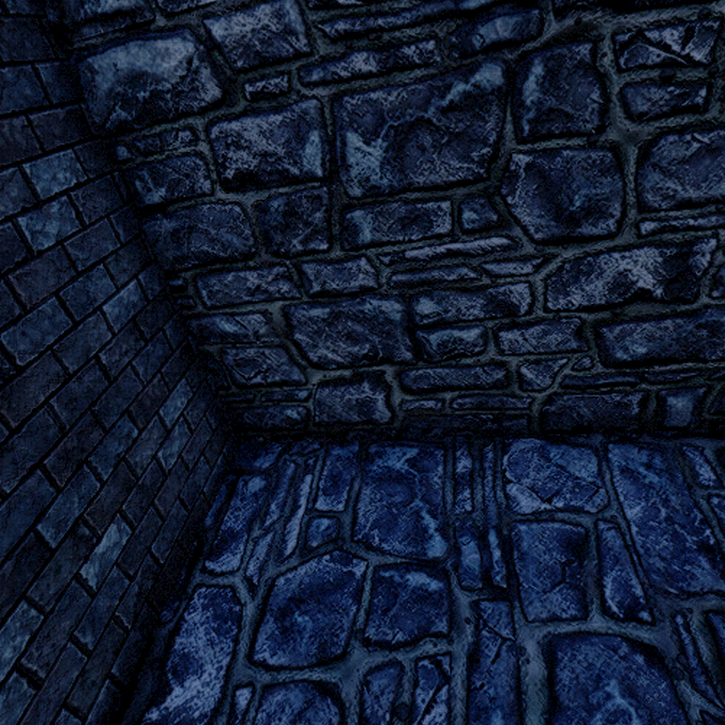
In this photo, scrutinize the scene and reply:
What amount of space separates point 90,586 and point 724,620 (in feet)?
9.97

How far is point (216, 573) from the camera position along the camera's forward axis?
2965mm

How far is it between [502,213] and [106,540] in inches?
107

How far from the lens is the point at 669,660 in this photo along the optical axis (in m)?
2.20

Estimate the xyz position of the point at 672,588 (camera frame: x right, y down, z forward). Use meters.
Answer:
(1.55, 1.12, 2.44)

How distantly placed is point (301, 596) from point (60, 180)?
2585mm

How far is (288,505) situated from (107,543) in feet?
3.86

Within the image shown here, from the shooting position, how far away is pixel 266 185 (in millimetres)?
2550

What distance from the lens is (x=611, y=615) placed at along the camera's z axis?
94.0 inches

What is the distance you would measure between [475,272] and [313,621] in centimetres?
216

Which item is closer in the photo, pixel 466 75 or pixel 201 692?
pixel 466 75

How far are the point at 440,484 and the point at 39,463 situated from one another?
2302mm

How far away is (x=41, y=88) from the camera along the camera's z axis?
2.13 metres

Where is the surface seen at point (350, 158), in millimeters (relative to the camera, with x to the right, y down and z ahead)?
(-66, -1091, 2403)

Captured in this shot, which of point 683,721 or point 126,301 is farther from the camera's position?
point 126,301

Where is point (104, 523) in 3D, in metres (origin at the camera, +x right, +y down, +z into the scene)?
(-1.34, 0.83, 2.42)

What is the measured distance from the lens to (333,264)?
9.15ft

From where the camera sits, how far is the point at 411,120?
7.40 ft

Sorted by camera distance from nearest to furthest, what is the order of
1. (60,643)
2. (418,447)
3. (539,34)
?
1. (539,34)
2. (60,643)
3. (418,447)

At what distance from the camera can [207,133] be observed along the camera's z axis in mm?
2419

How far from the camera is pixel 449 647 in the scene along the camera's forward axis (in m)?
2.40

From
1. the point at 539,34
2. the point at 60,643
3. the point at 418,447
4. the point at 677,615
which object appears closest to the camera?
the point at 539,34
